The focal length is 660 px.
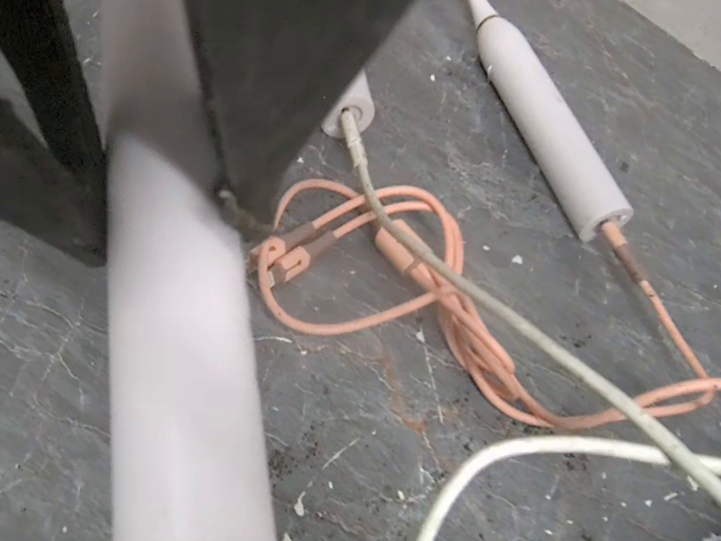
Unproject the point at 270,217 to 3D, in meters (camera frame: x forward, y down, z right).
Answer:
(0.103, -0.007, -0.015)

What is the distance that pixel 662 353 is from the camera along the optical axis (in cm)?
35.0

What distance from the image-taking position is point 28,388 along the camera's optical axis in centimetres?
19.5

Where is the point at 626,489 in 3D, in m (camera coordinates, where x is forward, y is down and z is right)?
(0.291, 0.083, 0.101)

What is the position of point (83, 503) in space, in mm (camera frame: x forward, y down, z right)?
(184, 66, -85)

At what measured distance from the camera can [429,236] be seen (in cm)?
32.3

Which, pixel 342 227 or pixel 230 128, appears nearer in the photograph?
pixel 230 128

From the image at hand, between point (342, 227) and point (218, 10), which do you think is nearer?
point (218, 10)

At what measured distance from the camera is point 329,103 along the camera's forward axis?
0.074 m

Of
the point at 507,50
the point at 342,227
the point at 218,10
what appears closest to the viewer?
the point at 218,10

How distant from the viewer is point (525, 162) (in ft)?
1.272

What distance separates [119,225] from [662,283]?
13.05 inches

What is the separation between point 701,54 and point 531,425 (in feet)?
1.278

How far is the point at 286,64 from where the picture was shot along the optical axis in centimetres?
6.4

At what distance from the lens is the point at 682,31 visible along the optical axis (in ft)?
1.870

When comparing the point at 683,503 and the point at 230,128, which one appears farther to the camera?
the point at 683,503

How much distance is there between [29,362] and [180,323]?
13.6 cm

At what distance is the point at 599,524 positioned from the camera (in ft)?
0.899

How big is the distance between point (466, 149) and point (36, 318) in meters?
0.240

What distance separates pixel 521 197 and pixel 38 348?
25.4cm

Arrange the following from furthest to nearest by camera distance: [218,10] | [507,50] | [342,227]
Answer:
[507,50]
[342,227]
[218,10]

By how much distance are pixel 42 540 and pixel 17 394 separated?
4.5cm

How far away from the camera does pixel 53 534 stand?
175mm
